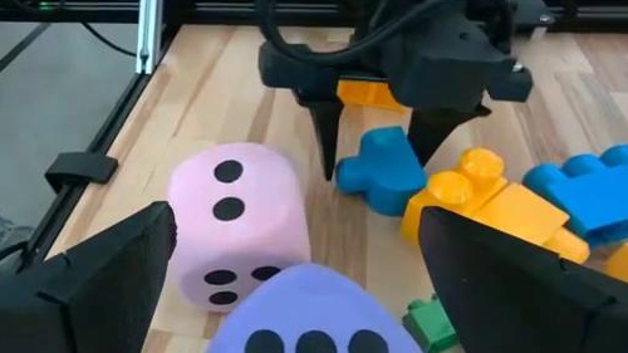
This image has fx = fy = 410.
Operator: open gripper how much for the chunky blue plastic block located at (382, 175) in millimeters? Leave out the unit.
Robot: 51
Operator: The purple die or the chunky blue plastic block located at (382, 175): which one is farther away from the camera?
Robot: chunky blue plastic block
